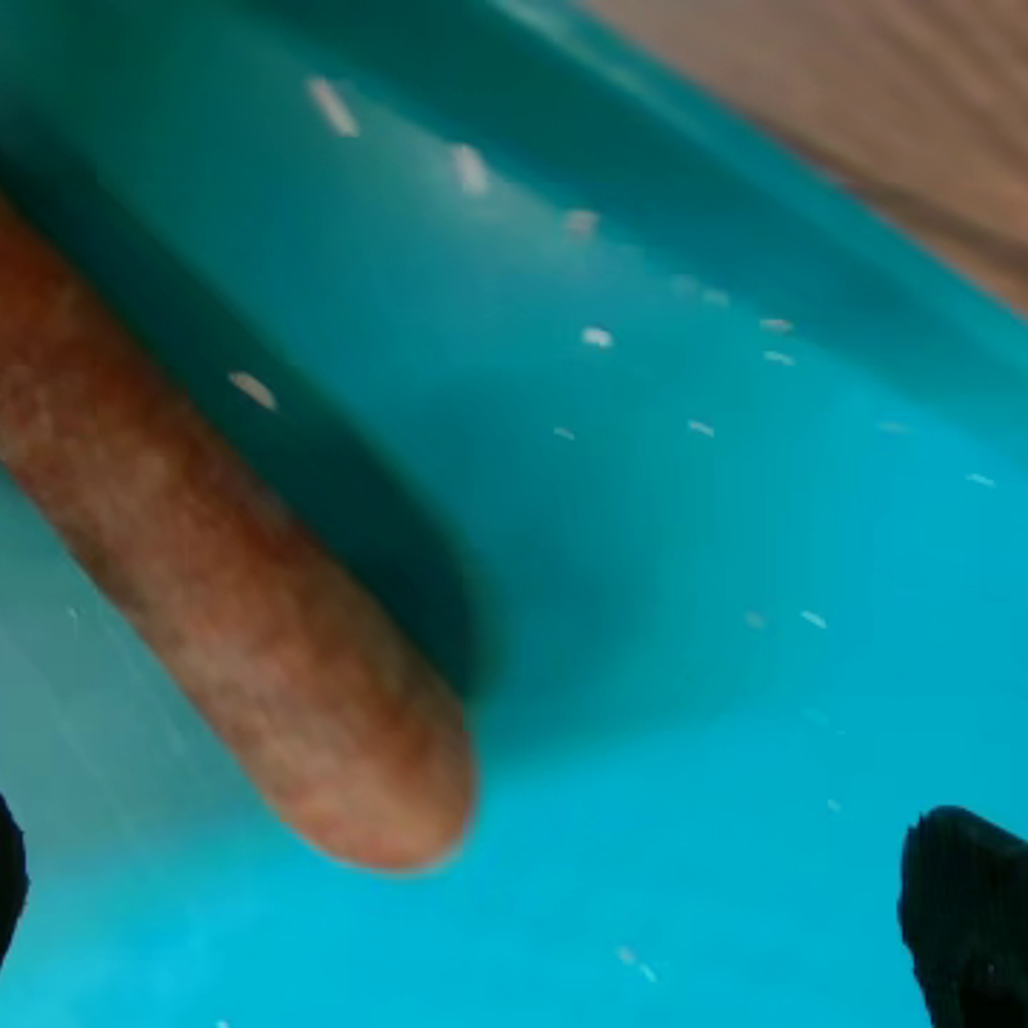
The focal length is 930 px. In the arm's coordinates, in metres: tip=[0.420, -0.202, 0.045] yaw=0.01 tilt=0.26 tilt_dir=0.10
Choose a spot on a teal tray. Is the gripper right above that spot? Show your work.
Teal tray: pixel (826, 581)
Where the gripper would land: (417, 733)
Offset right in the image ≈ 0.074 m
Offset up in the image ≈ -0.002 m
Image right, in the arm's axes = (cos(yaw), sin(yaw)) = (cos(0.01), sin(0.01)) = (1.000, 0.010)
Image up, in the arm's axes = (-sin(yaw), cos(yaw)) = (-0.010, 1.000)
Move = offset right * image right + offset up * image up = 0.074 * (1.000, 0.010) + (-0.002) * (-0.010, 1.000) = (0.074, -0.001) m
New position = tip + move = (0.420, -0.202) + (0.074, -0.001) = (0.494, -0.203) m
Distance to move = sqrt(0.074^2 + (-0.001)^2) = 0.074 m
Lined up (within 0.02 m)? 0.074 >= 0.02, so no
